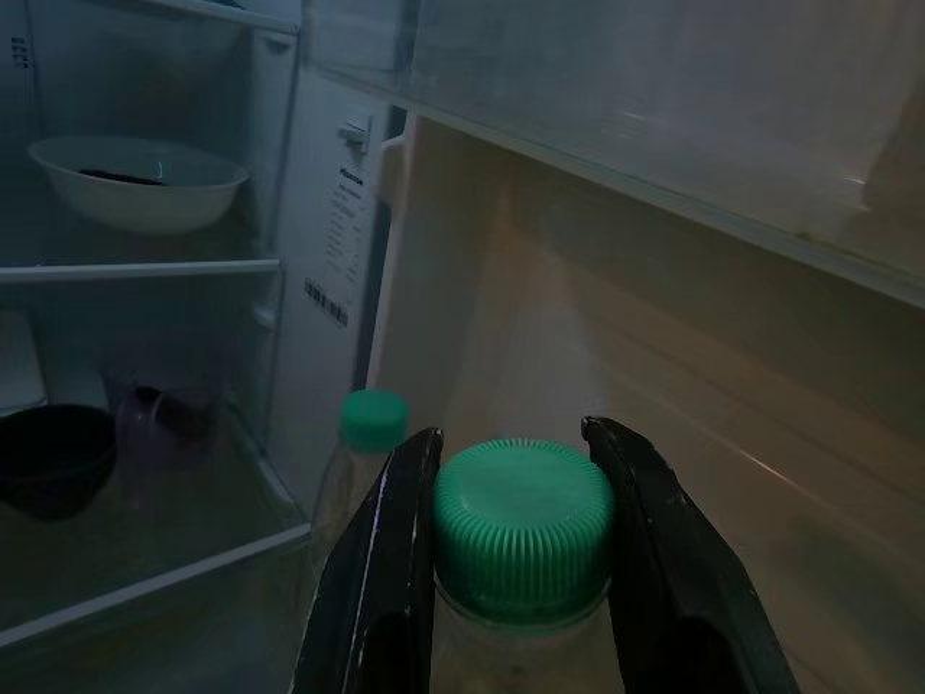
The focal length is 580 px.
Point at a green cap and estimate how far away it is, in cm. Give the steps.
Position in the image: (522, 506)
Opposite edges: (523, 440), (523, 625)
Size in the image = 625 − 440 = 185 px
Real size ≈ 2.8 cm
Depth = focal length × real size ÷ size in the image = 580 × 2.8 ÷ 185 = 8.8 cm
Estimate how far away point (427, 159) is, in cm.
26.6
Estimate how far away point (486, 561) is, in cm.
7.7
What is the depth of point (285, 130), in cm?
44.4
